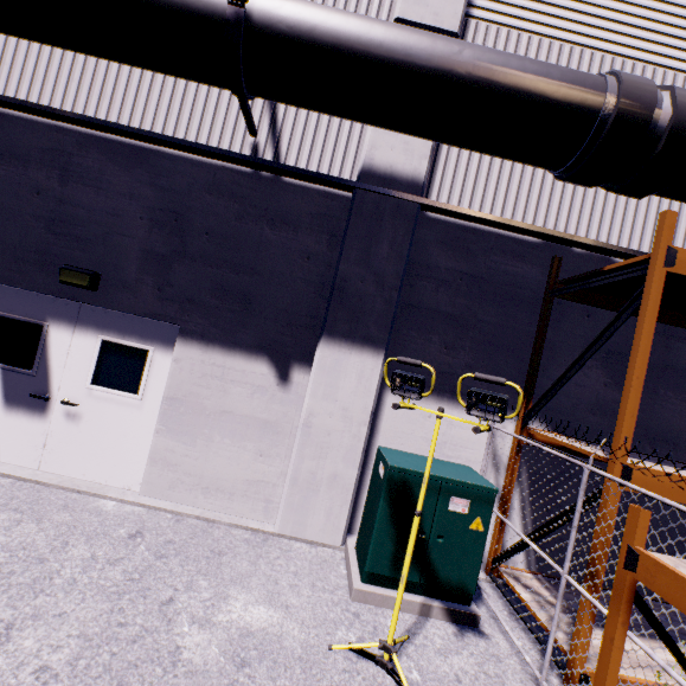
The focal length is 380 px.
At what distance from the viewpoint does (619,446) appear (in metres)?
3.78

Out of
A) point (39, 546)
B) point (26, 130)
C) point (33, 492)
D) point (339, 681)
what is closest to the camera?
point (339, 681)

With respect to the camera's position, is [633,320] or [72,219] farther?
[633,320]

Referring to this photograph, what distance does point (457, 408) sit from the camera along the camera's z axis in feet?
18.6

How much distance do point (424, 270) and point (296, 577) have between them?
4385mm

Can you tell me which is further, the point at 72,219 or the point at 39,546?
the point at 72,219

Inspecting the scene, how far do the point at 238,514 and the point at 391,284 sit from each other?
3.96 metres

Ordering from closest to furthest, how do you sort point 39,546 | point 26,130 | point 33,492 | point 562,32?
point 39,546 → point 33,492 → point 26,130 → point 562,32

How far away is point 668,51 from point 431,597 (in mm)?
8591

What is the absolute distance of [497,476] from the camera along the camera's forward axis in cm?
567

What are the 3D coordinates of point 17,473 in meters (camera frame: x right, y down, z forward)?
(-4.51, 1.80, 5.13)

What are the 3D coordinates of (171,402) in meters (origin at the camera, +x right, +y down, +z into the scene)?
(-2.48, 0.85, 5.41)

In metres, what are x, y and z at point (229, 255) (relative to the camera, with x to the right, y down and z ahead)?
(-1.67, -1.29, 5.50)

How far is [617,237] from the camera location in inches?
231

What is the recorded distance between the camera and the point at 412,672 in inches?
137

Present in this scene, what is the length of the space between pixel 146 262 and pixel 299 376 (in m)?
2.77

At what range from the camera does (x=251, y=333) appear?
550 centimetres

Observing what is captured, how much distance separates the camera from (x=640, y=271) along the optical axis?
4.12 metres

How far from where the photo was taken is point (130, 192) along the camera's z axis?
5.43 m

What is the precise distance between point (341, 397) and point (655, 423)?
15.6 ft

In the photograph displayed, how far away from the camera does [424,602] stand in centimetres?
432

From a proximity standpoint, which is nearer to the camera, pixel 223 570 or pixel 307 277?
pixel 223 570

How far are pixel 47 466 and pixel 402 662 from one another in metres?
5.27
